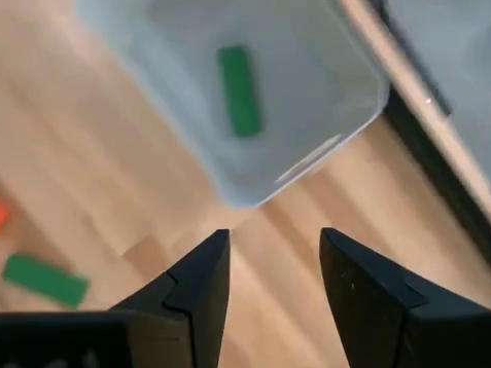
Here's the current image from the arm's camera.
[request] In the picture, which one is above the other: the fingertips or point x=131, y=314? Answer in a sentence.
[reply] The fingertips appear above point x=131, y=314 in the picture.
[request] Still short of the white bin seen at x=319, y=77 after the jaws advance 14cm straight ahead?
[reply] Yes
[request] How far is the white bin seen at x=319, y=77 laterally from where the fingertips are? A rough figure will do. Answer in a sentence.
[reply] The side-to-side move that centers the gripper on the white bin seen at x=319, y=77 is 5cm right.
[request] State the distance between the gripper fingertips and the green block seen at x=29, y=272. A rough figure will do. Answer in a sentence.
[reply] Measured from the fingertips, the green block seen at x=29, y=272 is 31cm away.
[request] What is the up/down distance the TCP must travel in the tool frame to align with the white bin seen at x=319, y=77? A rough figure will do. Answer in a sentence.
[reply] Looking through the wrist camera, the vertical separation between the gripper's forward line and the white bin seen at x=319, y=77 is 4cm up.
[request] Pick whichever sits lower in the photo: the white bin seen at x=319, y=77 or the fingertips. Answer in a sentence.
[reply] In the photo, the fingertips appear lower than the white bin seen at x=319, y=77.
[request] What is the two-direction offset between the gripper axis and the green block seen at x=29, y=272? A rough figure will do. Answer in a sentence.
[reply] The alignment correction needed for the green block seen at x=29, y=272 in the tool frame is 22cm left and 14cm down.
